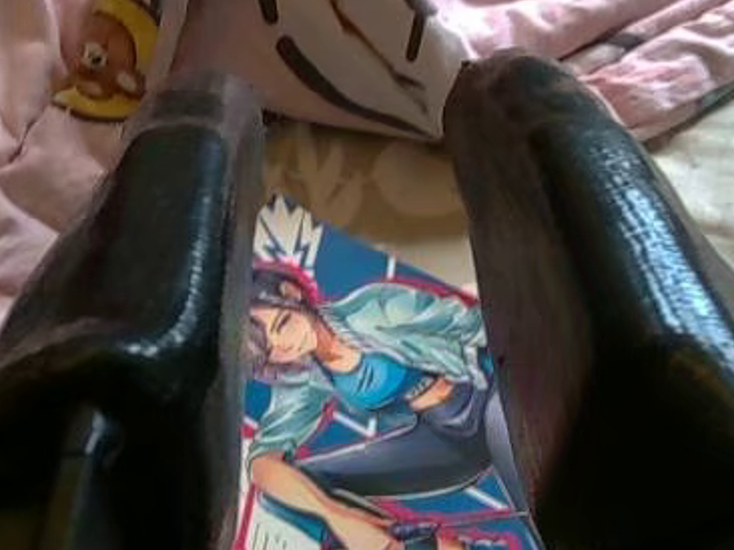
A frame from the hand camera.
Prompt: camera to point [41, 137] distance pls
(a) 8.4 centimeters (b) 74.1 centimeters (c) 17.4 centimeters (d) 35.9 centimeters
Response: d

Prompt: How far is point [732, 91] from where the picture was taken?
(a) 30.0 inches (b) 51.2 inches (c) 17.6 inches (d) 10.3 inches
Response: c

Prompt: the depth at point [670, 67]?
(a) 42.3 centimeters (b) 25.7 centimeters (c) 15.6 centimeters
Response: a

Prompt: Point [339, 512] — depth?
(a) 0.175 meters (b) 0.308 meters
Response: b

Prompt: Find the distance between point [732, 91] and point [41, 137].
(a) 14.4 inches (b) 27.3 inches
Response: a

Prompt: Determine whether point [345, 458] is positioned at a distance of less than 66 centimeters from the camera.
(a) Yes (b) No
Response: a

